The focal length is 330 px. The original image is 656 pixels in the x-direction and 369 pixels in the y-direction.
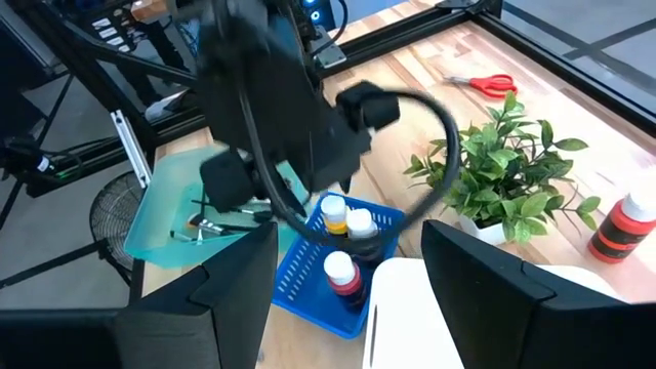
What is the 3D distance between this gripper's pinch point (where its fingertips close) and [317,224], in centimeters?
32.6

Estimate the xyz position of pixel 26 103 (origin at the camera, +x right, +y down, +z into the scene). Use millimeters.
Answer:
(-2606, -686, 2880)

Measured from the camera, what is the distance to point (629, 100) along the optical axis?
45.6 centimetres

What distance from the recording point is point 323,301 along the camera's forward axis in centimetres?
40.4

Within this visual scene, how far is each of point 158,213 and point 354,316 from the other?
350 millimetres

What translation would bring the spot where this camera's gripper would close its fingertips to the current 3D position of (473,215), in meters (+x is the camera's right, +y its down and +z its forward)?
(0.123, 0.012, 0.194)

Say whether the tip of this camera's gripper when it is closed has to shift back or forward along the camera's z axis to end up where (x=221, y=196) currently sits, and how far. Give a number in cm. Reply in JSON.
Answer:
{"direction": "forward", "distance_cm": 16.4}

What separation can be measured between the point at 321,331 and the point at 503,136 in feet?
0.934

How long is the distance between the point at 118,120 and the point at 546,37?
229.6 centimetres

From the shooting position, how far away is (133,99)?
0.656 metres

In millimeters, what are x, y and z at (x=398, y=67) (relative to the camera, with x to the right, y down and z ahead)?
(144, -230, 667)

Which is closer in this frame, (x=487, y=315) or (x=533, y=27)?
(x=487, y=315)

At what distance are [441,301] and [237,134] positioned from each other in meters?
0.135

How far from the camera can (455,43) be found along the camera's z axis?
0.670 metres

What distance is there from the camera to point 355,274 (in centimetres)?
33.2

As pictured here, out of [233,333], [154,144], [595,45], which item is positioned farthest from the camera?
[595,45]

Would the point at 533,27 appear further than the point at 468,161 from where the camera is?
Yes

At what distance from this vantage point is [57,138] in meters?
2.609

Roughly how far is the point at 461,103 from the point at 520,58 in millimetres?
151

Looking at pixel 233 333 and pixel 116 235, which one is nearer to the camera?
pixel 233 333

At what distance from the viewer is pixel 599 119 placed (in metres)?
0.470

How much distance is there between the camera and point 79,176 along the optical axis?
0.718 meters

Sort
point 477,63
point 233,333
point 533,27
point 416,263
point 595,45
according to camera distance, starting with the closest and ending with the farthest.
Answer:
point 233,333
point 416,263
point 477,63
point 595,45
point 533,27

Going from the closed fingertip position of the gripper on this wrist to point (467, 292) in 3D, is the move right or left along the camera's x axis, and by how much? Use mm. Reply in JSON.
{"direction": "right", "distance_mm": 26}

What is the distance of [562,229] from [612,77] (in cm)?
179.4

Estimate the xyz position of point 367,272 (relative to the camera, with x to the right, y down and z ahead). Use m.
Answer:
(0.050, 0.109, 0.405)

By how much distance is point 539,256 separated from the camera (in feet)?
1.229
